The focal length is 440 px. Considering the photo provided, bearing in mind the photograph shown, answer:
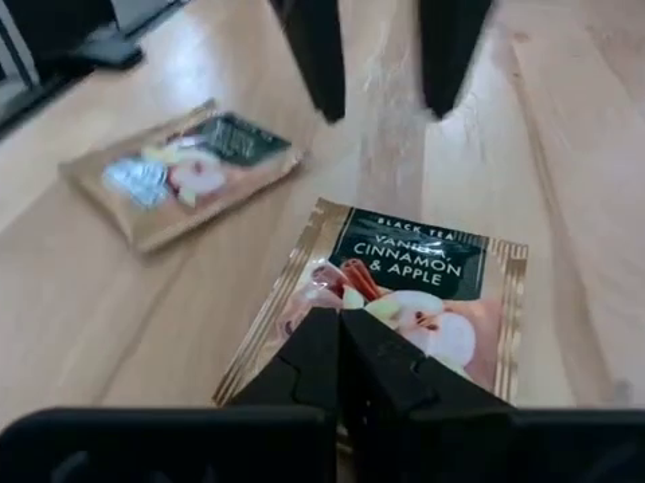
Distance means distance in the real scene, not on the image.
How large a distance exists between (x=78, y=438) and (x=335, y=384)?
0.040m

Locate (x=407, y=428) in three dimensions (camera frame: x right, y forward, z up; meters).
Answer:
(0.012, 0.060, -0.026)

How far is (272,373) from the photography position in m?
0.069

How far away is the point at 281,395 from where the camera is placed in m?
0.062

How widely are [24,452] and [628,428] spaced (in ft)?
0.166

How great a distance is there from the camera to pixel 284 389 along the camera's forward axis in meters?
0.064

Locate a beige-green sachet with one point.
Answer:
[178, 167]

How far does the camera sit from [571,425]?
0.122 ft

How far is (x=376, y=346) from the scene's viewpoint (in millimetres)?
81

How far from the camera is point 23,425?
34 mm

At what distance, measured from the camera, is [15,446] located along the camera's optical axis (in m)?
0.035

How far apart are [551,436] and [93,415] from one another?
38 millimetres

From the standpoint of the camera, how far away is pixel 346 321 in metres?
0.095

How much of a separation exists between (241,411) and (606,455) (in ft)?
0.103

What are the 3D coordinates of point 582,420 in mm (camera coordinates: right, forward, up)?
(21, 37, -15)
